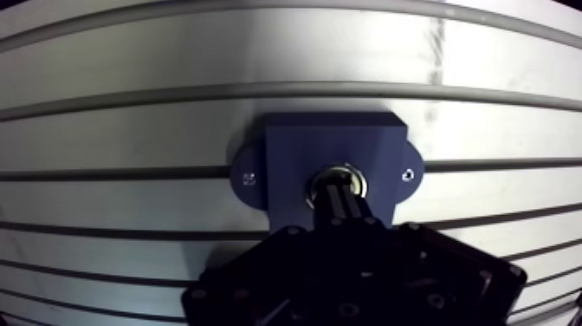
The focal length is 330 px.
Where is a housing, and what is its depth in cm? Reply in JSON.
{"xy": [294, 156], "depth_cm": 17.2}
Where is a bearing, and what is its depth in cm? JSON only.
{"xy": [357, 176], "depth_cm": 17.6}
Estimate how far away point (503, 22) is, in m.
0.163
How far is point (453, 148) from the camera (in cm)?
19.6
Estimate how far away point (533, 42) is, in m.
0.162
